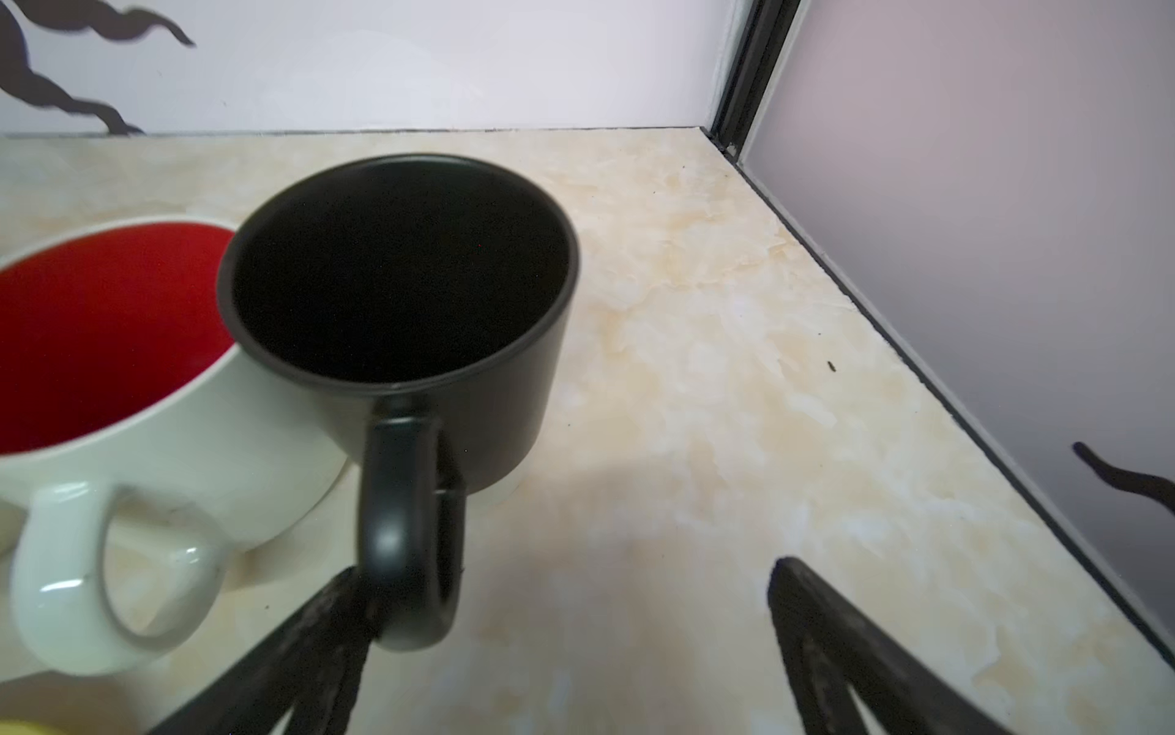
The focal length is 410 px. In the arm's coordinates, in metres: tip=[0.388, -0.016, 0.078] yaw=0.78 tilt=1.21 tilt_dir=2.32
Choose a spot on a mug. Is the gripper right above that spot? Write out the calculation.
Mug: pixel (161, 445)
Where the gripper would land: (551, 641)
Error right in the picture: about -0.100 m
Error up in the picture: about 0.027 m
Picture right, in the arm's axes = (cos(yaw), sin(yaw)) = (cos(0.78), sin(0.78)) = (0.711, 0.703)
Picture up, in the arm's axes = (-sin(yaw), cos(yaw)) = (-0.703, 0.711)
Move = error right * picture right + error up * picture up = -0.100 * (0.711, 0.703) + 0.027 * (-0.703, 0.711) = (-0.090, -0.051) m
Goal = tip + move = (0.388, -0.016) + (-0.090, -0.051) = (0.298, -0.067) m
Length of the move = sqrt((-0.090)^2 + (-0.051)^2) = 0.103 m
Lined up (within 0.02 m)? 0.103 >= 0.02, so no
